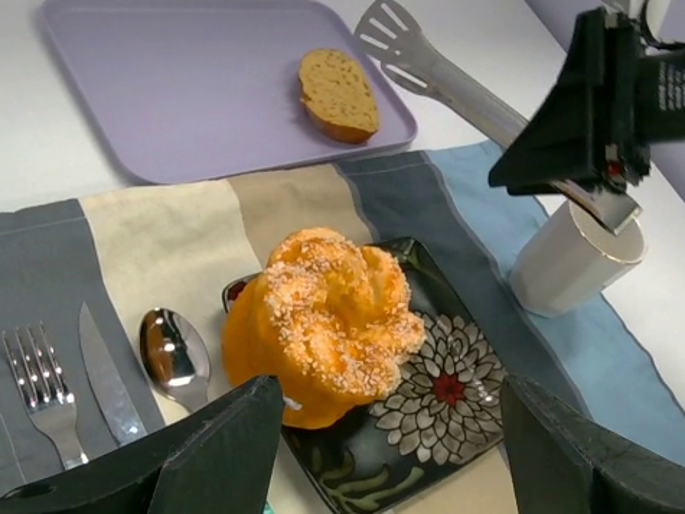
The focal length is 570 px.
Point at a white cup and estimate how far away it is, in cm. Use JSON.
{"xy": [571, 257], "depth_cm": 47.3}
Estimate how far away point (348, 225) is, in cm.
49.7
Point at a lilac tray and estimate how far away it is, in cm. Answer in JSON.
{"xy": [186, 87], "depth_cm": 50.3}
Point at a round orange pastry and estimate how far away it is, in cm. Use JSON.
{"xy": [325, 322], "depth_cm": 33.1}
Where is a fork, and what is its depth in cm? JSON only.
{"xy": [49, 400], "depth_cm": 33.1}
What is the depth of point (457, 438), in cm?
42.6
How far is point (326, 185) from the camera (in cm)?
50.3
